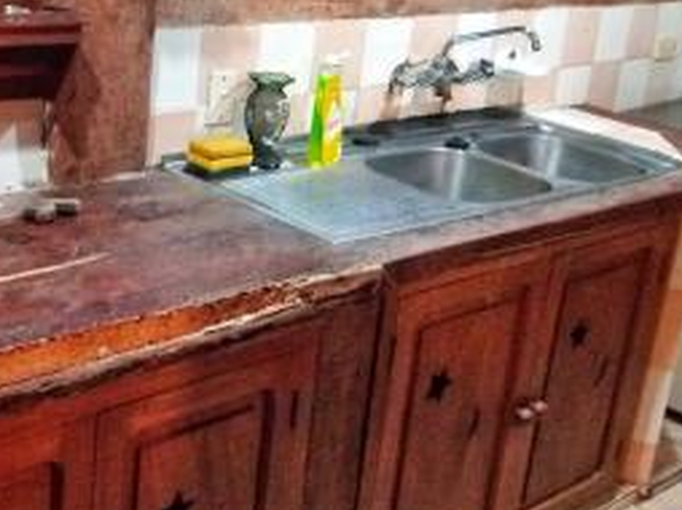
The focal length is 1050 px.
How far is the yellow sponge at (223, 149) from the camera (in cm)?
200.8
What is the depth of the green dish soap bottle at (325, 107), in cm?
212.3
